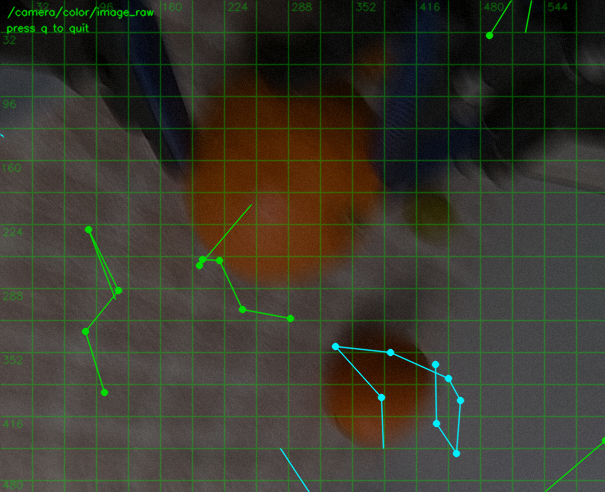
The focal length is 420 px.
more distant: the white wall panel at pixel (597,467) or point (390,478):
point (390,478)
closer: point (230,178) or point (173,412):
point (230,178)
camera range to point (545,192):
35.8 cm
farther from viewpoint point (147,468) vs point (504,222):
point (504,222)
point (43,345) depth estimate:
15.5 cm
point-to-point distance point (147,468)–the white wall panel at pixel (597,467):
33.6 cm
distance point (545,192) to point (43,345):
41.4 cm
